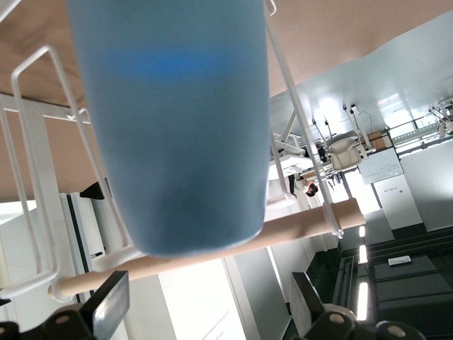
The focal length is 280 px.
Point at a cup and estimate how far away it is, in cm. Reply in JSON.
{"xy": [177, 127], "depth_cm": 9.1}
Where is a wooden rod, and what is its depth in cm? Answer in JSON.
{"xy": [305, 225], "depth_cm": 14.0}
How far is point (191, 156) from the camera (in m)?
0.094
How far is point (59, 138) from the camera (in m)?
0.349
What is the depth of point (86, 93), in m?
0.100
